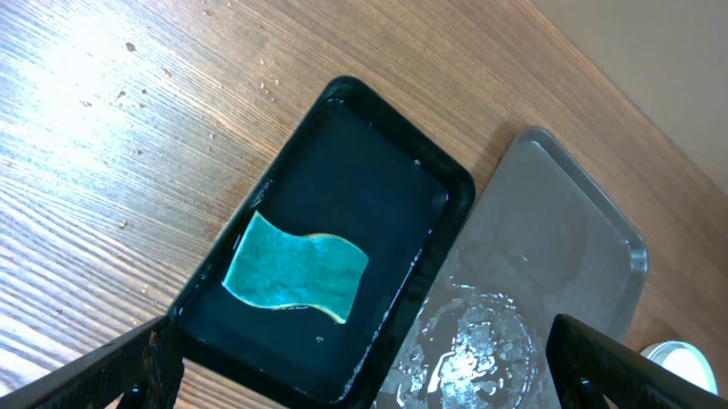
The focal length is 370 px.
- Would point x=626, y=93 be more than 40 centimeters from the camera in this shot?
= yes
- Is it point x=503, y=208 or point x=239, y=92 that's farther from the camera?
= point x=503, y=208
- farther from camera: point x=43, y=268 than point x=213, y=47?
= no
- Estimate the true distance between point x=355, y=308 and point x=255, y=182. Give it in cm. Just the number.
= 15.3
